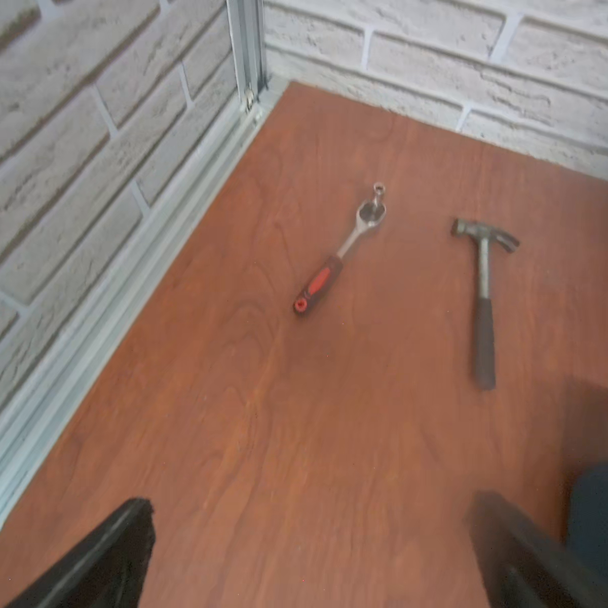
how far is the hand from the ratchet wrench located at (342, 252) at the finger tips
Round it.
27 cm, roughly.
